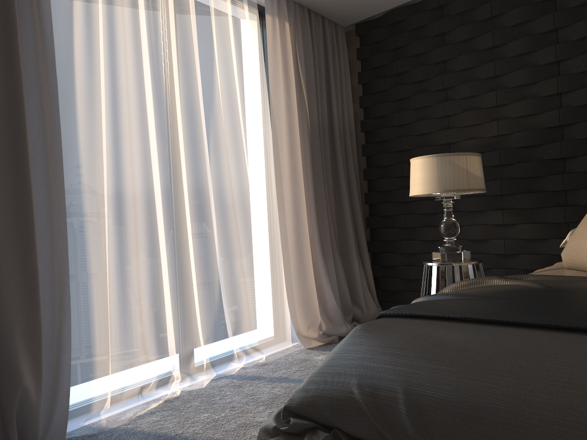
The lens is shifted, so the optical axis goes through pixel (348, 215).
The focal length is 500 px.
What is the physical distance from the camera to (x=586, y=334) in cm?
120

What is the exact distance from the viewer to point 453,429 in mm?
1150

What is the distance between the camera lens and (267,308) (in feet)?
11.1

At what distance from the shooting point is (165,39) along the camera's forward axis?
8.89ft

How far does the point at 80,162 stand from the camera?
2331 mm

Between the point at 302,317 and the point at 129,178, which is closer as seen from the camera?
the point at 129,178

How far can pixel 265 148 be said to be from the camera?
3387 millimetres

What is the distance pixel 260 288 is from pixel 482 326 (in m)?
2.14

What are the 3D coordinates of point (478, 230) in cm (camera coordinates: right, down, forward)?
(89, 11, 348)

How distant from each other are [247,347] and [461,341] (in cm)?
212

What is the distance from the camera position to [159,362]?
2.65 meters

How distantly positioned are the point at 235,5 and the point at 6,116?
5.54 ft

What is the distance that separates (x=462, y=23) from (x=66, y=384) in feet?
10.5

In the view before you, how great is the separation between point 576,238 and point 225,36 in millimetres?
2334

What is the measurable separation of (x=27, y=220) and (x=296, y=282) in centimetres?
187

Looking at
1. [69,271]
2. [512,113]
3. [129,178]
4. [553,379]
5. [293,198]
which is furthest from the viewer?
[293,198]

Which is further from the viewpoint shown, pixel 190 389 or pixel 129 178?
pixel 190 389

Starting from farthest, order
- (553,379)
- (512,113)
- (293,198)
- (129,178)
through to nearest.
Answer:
(293,198) → (512,113) → (129,178) → (553,379)

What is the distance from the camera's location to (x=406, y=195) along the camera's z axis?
3880 millimetres

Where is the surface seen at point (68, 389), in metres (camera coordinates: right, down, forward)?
(-1.17, 0.73, 2.11)

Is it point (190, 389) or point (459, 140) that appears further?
point (459, 140)

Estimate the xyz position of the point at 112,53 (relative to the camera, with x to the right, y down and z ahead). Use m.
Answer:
(-1.17, -0.80, 2.50)

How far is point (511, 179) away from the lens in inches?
131
